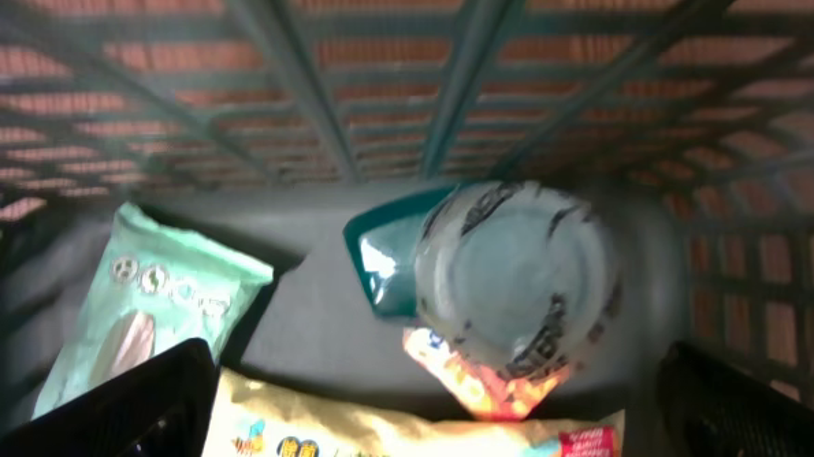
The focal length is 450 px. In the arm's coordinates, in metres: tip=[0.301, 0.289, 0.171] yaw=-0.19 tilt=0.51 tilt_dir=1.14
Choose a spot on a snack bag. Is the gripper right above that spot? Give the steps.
Snack bag: at (271, 422)
Spot straight below the gripper: (400, 283)
Gap right in the picture ≈ -0.060 m
Gap up in the picture ≈ -0.060 m
Picture right, in the arm's axes = (cos(yaw), sin(yaw)) = (cos(-0.19), sin(-0.19)) = (0.982, -0.189)
Picture up, in the arm's axes = (-sin(yaw), cos(yaw)) = (0.189, 0.982)
Move = gap right · picture right + gap up · picture up = -0.060 · (0.982, -0.189) + (-0.060) · (0.189, 0.982) = (-0.070, -0.048) m
Target = tip + move = (0.301, 0.289) + (-0.070, -0.048) = (0.231, 0.241) m
Distance to move = √((-0.070)² + (-0.048)²) = 0.085 m
Lined up (within 0.02 m)? 0.085 ≥ 0.02, so no
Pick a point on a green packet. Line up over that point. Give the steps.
Green packet: at (178, 285)
Spot straight below the gripper: (400, 283)
Gap right in the picture ≈ -0.107 m
Gap up in the picture ≈ 0.002 m
Picture right, in the arm's axes = (cos(yaw), sin(yaw)) = (cos(-0.19), sin(-0.19)) = (0.982, -0.189)
Picture up, in the arm's axes = (-sin(yaw), cos(yaw)) = (0.189, 0.982)
Move = gap right · picture right + gap up · picture up = -0.107 · (0.982, -0.189) + 0.002 · (0.189, 0.982) = (-0.105, 0.022) m
Target = tip + move = (0.301, 0.289) + (-0.105, 0.022) = (0.196, 0.311) m
Distance to move = √((-0.105)² + 0.022²) = 0.107 m
Lined up to begin with (within 0.02 m)? 0.107 ≥ 0.02, so no
